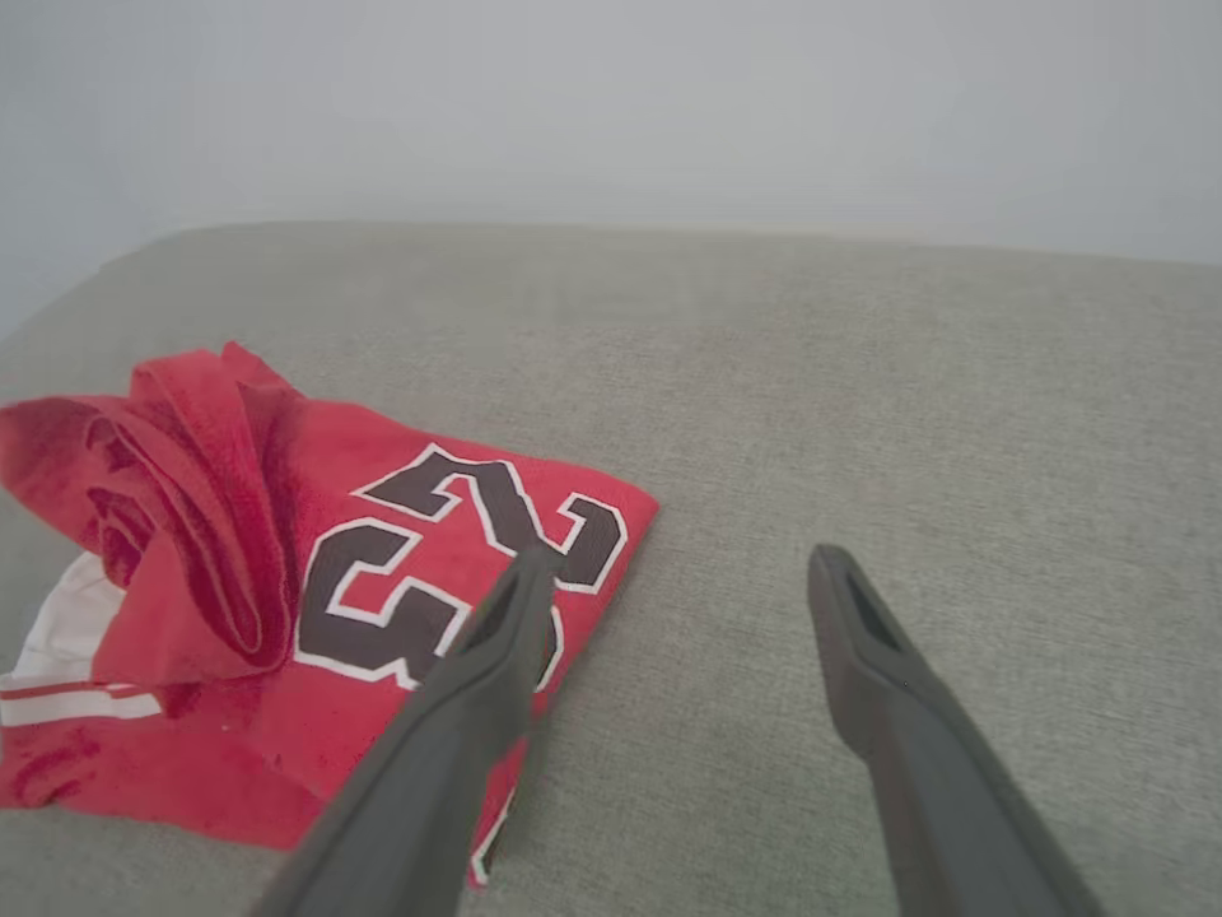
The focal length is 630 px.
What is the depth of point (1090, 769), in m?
0.17
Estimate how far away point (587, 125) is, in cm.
54.2
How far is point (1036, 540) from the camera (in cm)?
21.6
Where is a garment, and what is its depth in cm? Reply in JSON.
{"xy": [253, 615], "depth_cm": 17.0}
